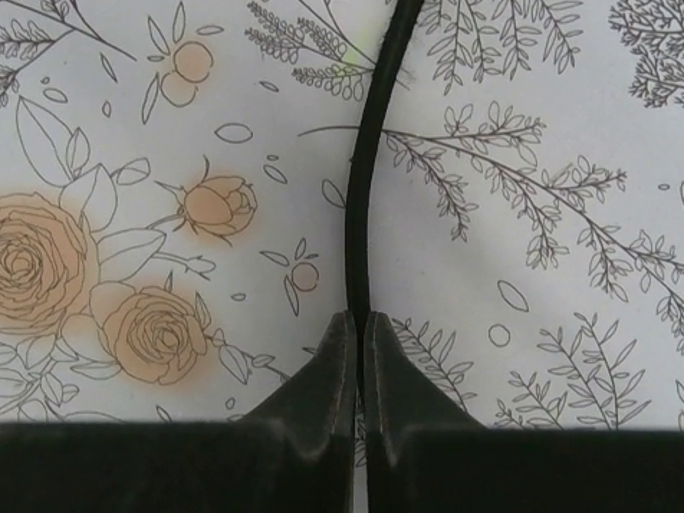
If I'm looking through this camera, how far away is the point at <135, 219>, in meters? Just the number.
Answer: 0.154
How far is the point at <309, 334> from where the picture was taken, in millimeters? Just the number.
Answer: 155
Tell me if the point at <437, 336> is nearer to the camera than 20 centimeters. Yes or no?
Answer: Yes.
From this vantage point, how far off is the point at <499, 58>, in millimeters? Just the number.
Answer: 147
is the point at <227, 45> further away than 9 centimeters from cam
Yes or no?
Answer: Yes.
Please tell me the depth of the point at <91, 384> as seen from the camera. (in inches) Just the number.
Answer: 6.2
